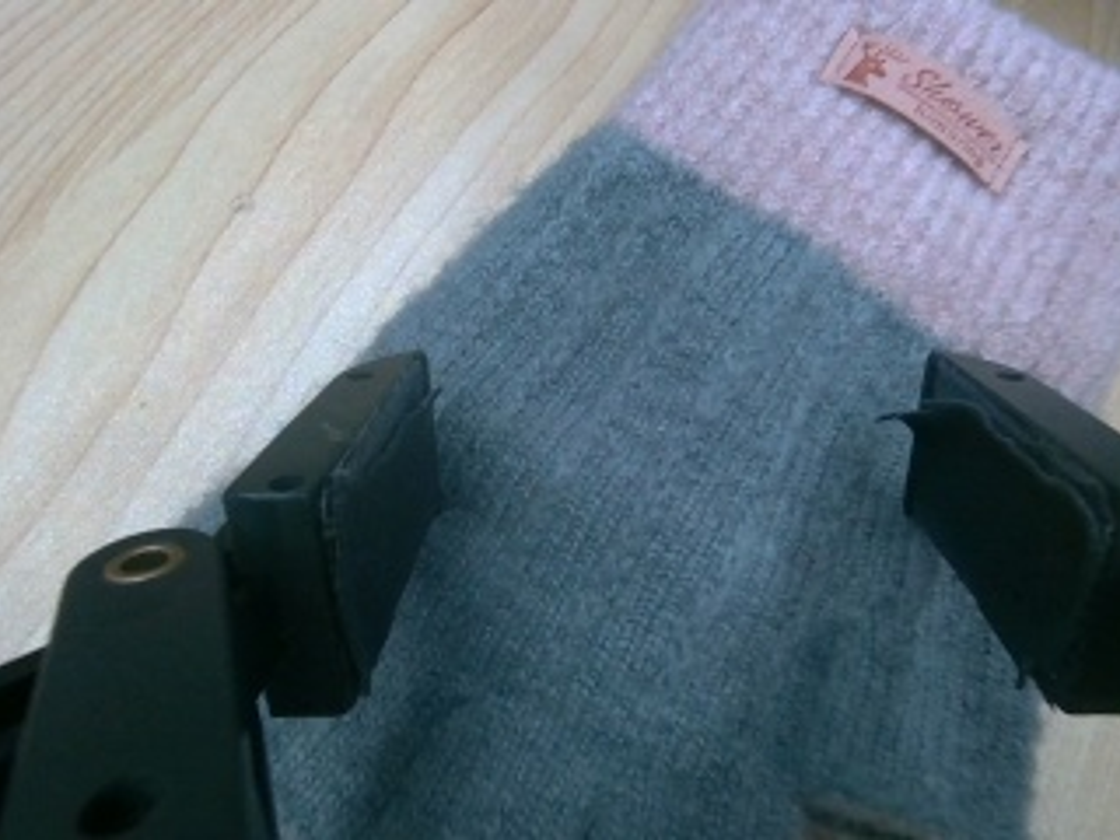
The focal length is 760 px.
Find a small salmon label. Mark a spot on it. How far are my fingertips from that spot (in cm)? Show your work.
Where the fingertips would meet: pixel (657, 387), depth: about 10.8 cm
Small salmon label: pixel (922, 103), depth: about 10.9 cm
Forward = object depth - fingertip depth = 10.9 - 10.8 = 0.1 cm
Right of the fingertips: about 3.9 cm
Down from the fingertips: about -4.1 cm
Distance = sqrt(forward^2 + right^2 + down^2) = sqrt(0.1^2 + 3.9^2 + (-4.1)^2) = 5.7 cm
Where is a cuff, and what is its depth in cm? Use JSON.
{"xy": [915, 194], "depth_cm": 10.9}
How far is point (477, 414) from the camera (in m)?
0.10
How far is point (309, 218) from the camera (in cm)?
13.7
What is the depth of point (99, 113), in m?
0.14
